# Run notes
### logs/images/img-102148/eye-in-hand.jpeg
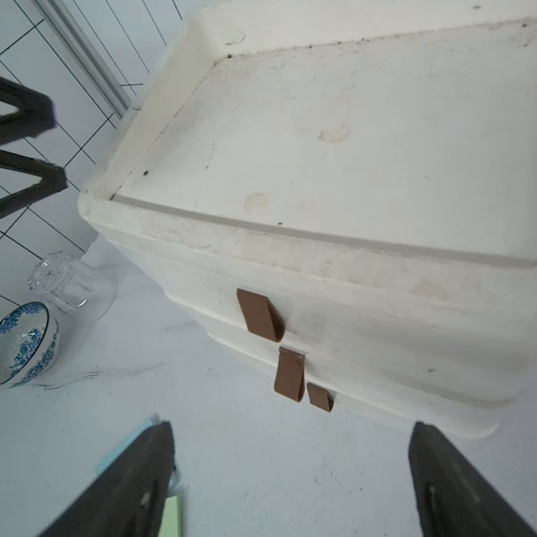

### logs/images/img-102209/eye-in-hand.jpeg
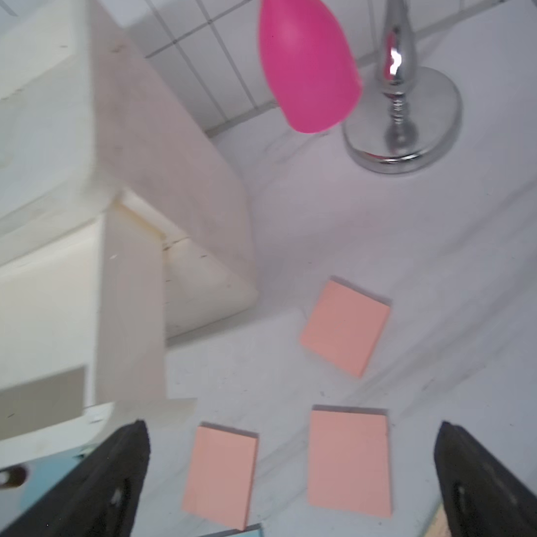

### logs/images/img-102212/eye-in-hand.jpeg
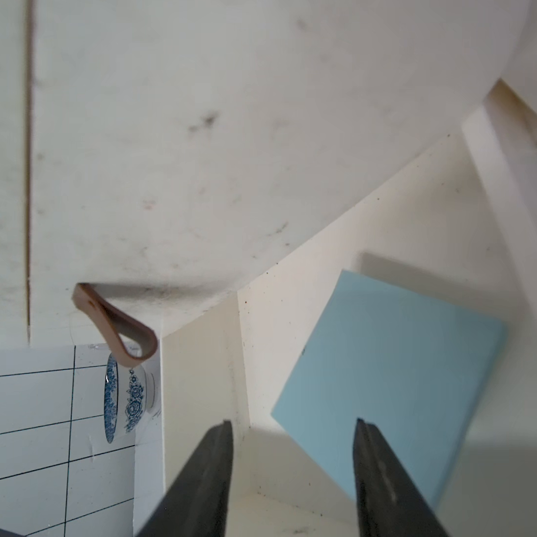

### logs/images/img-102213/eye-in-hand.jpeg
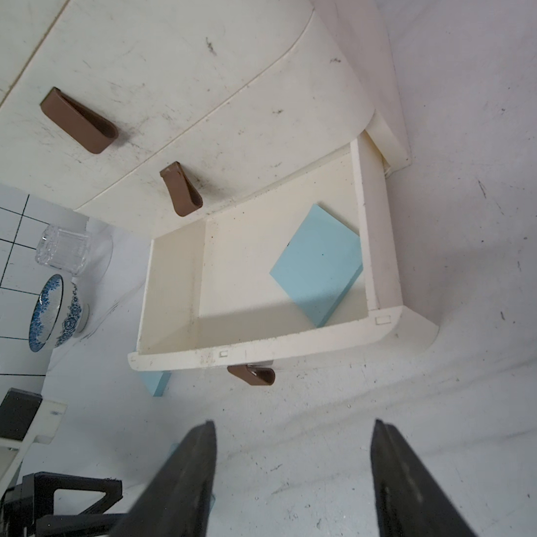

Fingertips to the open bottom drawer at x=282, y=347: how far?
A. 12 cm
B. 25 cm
A
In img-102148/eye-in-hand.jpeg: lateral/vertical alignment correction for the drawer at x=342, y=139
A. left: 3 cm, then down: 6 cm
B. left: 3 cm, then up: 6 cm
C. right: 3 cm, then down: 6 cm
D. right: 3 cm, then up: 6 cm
D
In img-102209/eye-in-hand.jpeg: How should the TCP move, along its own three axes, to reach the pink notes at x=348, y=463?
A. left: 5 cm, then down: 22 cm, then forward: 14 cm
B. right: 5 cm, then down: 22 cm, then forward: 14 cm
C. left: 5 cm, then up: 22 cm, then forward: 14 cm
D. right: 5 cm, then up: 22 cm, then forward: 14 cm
B
